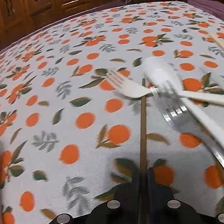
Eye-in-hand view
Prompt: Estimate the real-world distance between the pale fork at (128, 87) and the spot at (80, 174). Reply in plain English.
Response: Going straight from the pale fork at (128, 87) to the spot at (80, 174) covers 109 mm.

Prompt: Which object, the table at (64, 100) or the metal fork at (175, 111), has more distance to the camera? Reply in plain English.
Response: Of the table at (64, 100) and the metal fork at (175, 111), the more distant from the viewpoint is the table.

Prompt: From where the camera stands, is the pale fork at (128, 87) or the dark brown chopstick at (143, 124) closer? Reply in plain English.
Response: The nearer to the camera, of the pale fork at (128, 87) and the dark brown chopstick at (143, 124), is the dark brown chopstick.

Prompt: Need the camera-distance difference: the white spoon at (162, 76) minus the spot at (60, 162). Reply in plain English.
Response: The depth of the white spoon at (162, 76) exceeds that of the spot at (60, 162) by 29 mm.

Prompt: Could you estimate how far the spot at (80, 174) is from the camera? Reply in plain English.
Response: The spot at (80, 174) lies at roughly 134 mm from the camera.

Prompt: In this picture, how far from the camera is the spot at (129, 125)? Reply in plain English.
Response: The spot at (129, 125) sits 156 mm from the camera.

